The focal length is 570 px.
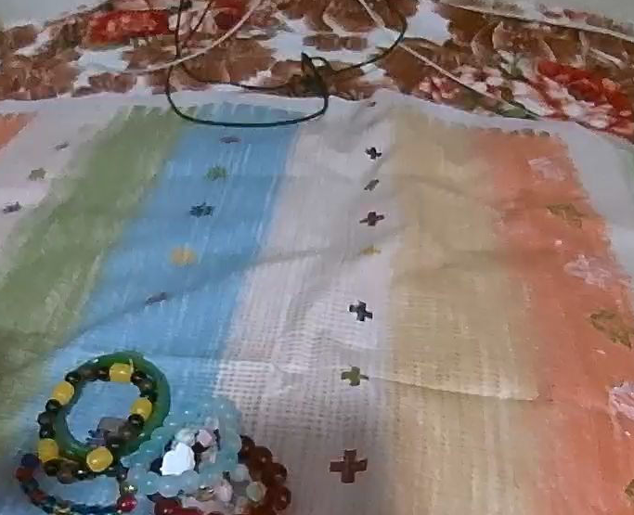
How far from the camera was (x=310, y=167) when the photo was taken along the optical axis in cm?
52.9

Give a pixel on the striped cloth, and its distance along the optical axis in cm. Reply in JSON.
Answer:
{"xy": [536, 345], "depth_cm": 35.9}

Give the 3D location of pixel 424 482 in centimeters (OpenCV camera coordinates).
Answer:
(5.9, 11.3, 27.6)

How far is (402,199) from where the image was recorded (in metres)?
0.487

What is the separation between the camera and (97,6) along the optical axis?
0.881 metres

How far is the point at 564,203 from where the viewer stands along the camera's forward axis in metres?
0.512

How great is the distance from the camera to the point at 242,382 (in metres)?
0.326

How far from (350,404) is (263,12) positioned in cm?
71.0

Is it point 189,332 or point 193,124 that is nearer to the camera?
point 189,332

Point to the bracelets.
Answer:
(155,451)

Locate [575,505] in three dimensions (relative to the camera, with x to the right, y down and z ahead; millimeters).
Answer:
(147, 123, 268)

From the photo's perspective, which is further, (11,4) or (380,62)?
(11,4)

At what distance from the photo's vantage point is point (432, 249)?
43.6cm

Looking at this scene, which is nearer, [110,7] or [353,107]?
[353,107]

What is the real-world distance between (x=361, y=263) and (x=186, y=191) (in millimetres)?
182

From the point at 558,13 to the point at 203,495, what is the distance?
0.891 metres

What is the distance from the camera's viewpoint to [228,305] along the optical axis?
1.240 feet

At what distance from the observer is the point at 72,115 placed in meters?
0.648

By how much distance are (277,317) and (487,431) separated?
151 mm
